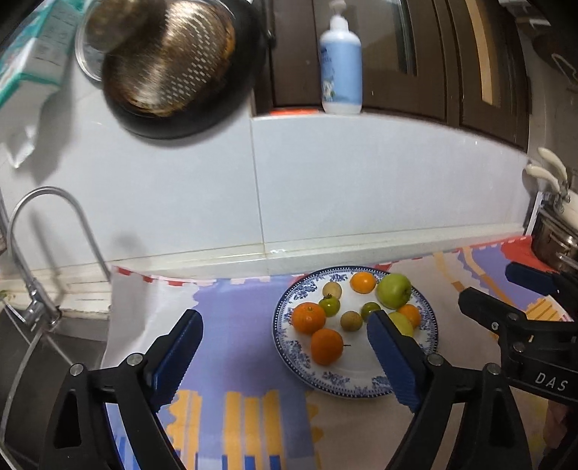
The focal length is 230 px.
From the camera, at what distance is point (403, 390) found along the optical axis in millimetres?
61

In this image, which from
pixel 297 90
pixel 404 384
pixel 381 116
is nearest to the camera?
pixel 404 384

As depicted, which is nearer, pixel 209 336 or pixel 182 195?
pixel 209 336

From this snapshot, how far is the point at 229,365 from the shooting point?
9.16 inches

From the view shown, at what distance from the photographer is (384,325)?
93mm

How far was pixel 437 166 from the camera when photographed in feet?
1.04

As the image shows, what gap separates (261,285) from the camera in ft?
1.14

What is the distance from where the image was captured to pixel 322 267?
1.207 ft

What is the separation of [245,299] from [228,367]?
114 millimetres

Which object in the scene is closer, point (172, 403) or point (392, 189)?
point (172, 403)

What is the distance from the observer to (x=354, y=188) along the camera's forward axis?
32.6 cm

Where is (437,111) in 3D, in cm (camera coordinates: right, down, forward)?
(28.5, -24.3, 33.2)

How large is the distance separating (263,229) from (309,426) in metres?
0.27

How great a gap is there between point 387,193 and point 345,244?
0.11 meters

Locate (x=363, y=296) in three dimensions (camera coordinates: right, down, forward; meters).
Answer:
(0.109, 0.089, 0.317)

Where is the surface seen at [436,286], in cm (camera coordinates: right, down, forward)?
(24.7, 8.1, 32.2)

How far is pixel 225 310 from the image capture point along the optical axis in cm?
31.0

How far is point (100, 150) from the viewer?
0.24 m

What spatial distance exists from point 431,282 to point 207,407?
0.37 m

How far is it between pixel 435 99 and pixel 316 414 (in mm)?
527

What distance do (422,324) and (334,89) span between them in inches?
13.12

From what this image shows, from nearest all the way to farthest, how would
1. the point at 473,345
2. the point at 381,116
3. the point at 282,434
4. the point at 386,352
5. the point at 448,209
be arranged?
the point at 386,352 < the point at 282,434 < the point at 473,345 < the point at 381,116 < the point at 448,209

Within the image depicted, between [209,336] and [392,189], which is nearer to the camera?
[209,336]
